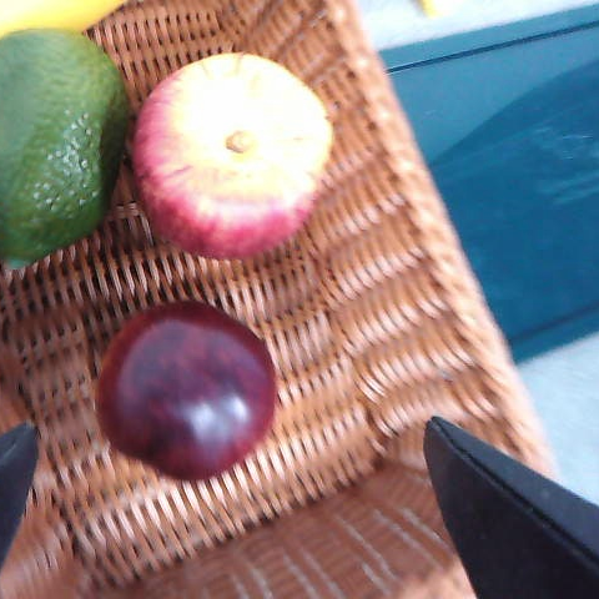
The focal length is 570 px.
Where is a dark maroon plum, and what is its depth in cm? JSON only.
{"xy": [187, 388], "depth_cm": 17.0}
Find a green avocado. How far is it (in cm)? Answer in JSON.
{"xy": [38, 140], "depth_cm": 18.6}
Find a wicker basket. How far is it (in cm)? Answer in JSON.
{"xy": [386, 313], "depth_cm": 22.3}
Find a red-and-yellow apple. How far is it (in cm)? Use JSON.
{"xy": [230, 150], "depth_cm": 18.4}
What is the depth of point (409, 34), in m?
0.29
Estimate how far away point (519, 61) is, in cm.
30.0
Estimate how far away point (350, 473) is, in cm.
23.3
